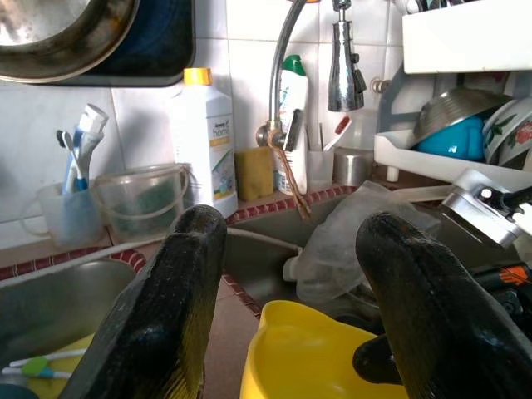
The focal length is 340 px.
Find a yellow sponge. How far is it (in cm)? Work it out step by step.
Position in the image: (253, 162)
Endpoints: (252, 148), (256, 199)
Size in the image = √((256 − 252)² + (199 − 148)²) = 51 px
True size ≈ 9.4 cm
Distance = focal length × true size / size in the image = 340 × 9.4 / 51 = 62.7 cm
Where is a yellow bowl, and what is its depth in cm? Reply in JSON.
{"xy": [300, 352], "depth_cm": 20.8}
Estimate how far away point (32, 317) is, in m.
0.42
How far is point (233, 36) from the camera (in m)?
0.57
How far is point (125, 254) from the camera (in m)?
0.45
